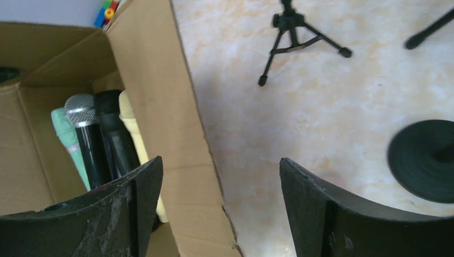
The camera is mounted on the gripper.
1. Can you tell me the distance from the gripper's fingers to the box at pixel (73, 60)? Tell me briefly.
Measured from the fingertips, the box is 10.4 in away.
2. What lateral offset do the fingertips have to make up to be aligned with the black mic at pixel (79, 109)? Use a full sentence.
Lining my fingers up with the black mic at pixel (79, 109) takes a sideways move of 8.3 in to the left.
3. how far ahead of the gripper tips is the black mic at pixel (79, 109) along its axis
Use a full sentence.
Only counting the approach direction, the black mic at pixel (79, 109) is forward of the fingertip plane by 6.2 in.
